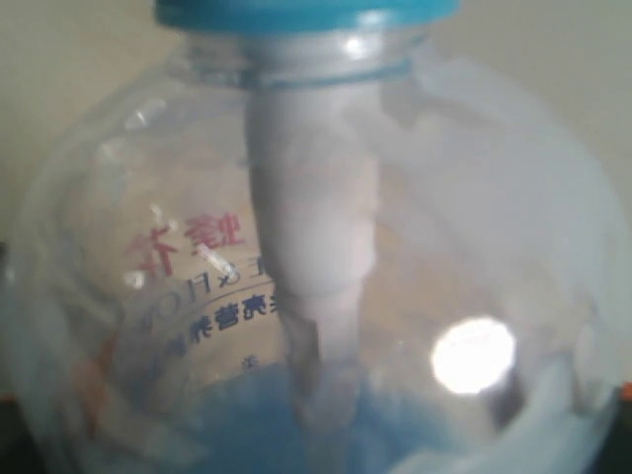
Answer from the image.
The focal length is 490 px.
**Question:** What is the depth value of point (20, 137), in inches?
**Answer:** 13.3

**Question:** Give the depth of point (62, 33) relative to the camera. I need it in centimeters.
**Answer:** 48.4

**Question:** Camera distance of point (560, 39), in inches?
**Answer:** 12.9

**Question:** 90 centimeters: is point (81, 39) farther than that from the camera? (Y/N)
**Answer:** N

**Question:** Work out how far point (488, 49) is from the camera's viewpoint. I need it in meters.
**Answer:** 0.359

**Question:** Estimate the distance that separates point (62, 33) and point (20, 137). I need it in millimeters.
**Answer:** 199

